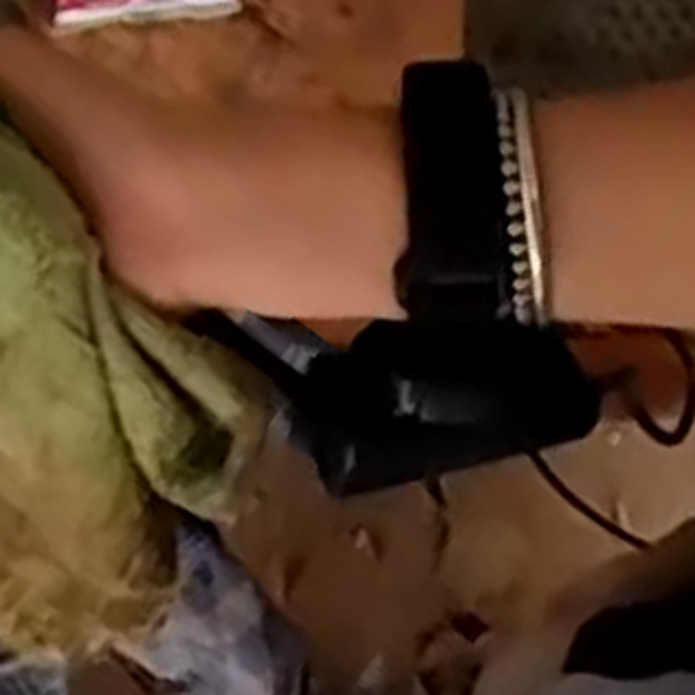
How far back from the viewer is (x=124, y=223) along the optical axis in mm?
396

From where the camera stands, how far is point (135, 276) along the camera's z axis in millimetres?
397

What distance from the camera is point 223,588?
616mm

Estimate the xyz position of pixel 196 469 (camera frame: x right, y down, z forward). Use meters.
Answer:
(-0.038, 0.031, 0.410)

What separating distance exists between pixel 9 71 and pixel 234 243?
7.6cm

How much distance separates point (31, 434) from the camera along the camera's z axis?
1.283 feet

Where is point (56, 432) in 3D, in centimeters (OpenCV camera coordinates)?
(-7.1, 2.1, 39.2)

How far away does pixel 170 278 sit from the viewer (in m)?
0.40

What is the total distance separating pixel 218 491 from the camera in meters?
0.41

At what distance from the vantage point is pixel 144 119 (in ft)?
1.30

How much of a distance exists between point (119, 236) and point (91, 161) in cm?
2.0

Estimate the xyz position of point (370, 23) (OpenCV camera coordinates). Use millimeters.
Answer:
(15, -203, 1007)

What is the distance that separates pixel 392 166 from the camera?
1.265ft

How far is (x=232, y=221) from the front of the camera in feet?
1.28
